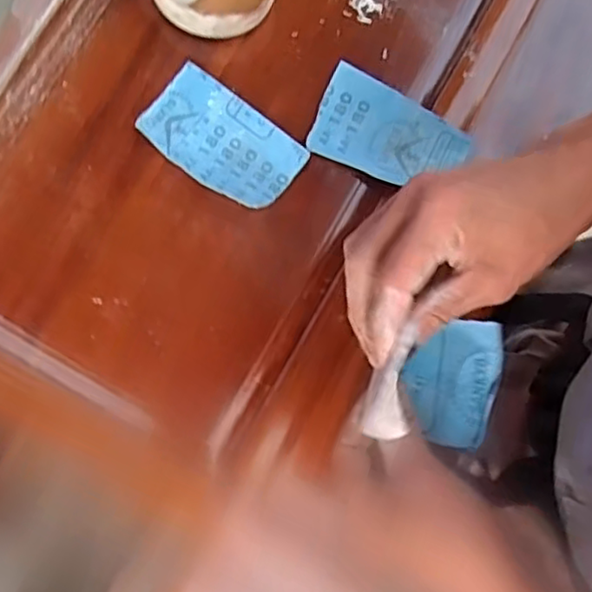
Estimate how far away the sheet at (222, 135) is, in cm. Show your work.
Edges: (159, 94), (284, 191)
Actual span: about 11.7 cm
Span in pixels = sqrt((284 - 159)^2 + (191 - 94)^2) = 158 px
Focal length: about 660 px
Depth = focal length * actual span / span in pixels = 660 * 11.7 / 158 = 48.9 cm
